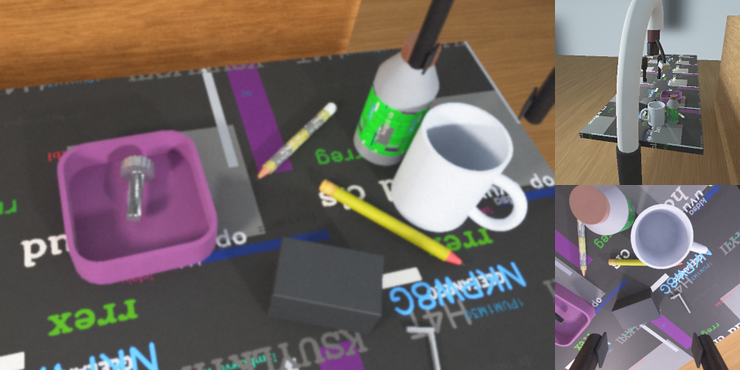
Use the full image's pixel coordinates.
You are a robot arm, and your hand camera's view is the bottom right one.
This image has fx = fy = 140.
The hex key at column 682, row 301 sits 12in from the camera.
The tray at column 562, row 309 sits 12in from the camera.
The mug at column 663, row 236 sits 10in from the camera.
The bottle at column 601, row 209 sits 5in from the camera.
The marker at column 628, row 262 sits 10in from the camera.
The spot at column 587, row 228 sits 10in from the camera.
